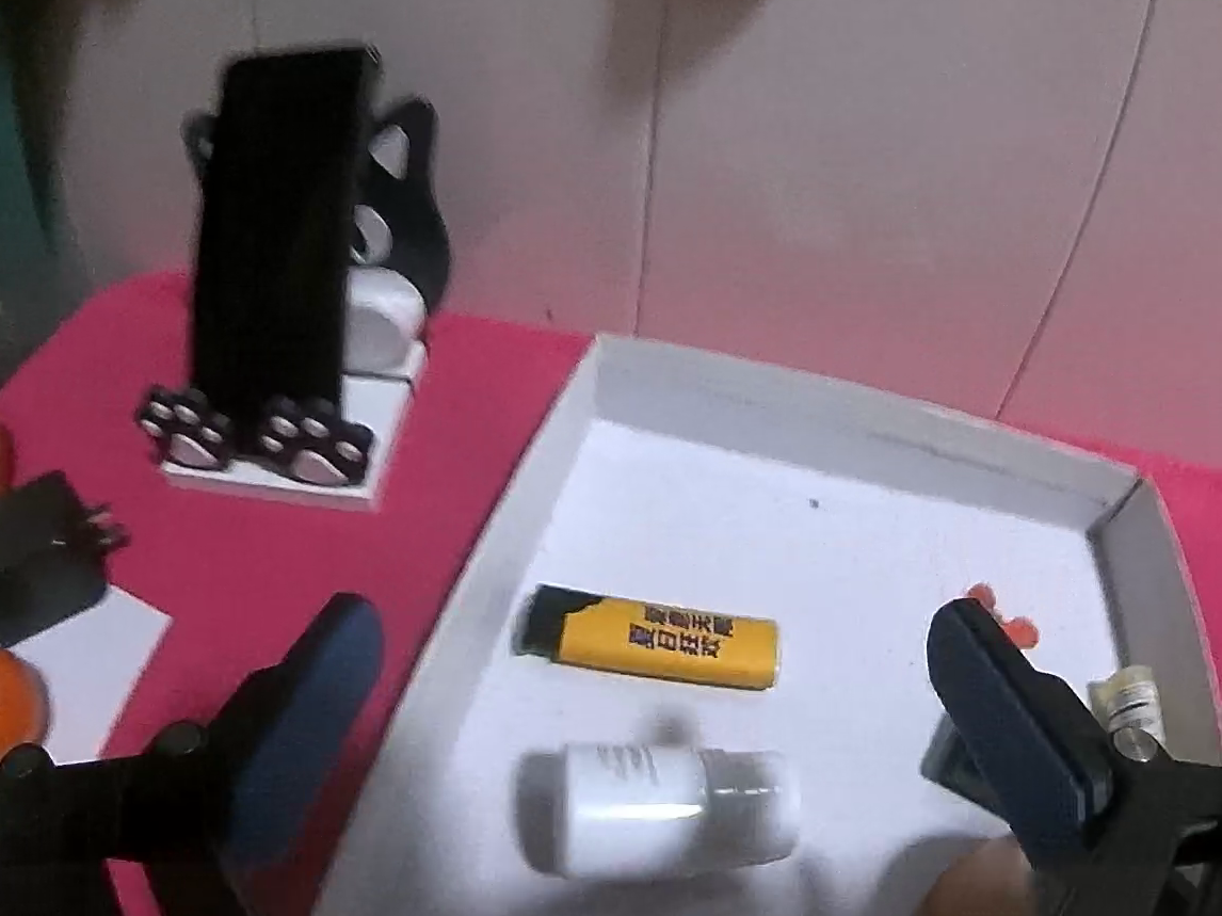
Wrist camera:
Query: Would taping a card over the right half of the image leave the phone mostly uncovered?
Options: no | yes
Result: yes
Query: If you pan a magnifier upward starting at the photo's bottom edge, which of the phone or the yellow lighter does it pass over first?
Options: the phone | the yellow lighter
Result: the yellow lighter
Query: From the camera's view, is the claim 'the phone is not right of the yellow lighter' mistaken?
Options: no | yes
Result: no
